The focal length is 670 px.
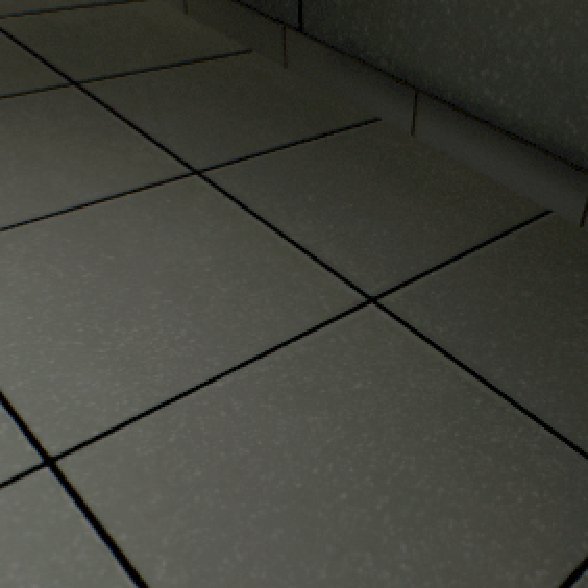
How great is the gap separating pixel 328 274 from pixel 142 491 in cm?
48

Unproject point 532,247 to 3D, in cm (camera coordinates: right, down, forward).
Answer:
(44, -9, 118)

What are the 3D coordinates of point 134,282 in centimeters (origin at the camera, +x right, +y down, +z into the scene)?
(-23, -1, 109)

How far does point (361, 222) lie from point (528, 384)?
474 mm

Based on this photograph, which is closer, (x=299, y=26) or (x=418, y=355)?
(x=418, y=355)

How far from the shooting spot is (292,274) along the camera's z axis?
3.64 feet

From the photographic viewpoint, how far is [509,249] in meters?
1.17

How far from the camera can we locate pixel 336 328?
100cm

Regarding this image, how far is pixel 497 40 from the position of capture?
4.19 ft

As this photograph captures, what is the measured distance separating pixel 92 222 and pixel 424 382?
2.13 ft

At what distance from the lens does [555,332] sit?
985mm

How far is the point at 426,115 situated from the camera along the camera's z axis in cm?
147

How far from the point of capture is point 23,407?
2.92 feet

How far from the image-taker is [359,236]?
1.20m

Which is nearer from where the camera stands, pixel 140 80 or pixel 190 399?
pixel 190 399

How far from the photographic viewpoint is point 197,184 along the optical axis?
4.40ft

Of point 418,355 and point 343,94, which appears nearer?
point 418,355

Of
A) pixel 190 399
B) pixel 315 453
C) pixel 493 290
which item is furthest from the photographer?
pixel 493 290

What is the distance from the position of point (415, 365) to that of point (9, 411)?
20.4 inches

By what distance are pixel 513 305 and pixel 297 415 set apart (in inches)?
16.4

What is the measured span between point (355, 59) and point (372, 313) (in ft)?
2.69

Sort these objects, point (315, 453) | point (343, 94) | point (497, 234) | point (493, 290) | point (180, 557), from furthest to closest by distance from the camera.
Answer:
1. point (343, 94)
2. point (497, 234)
3. point (493, 290)
4. point (315, 453)
5. point (180, 557)

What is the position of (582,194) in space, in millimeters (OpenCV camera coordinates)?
(548, -187, 1206)
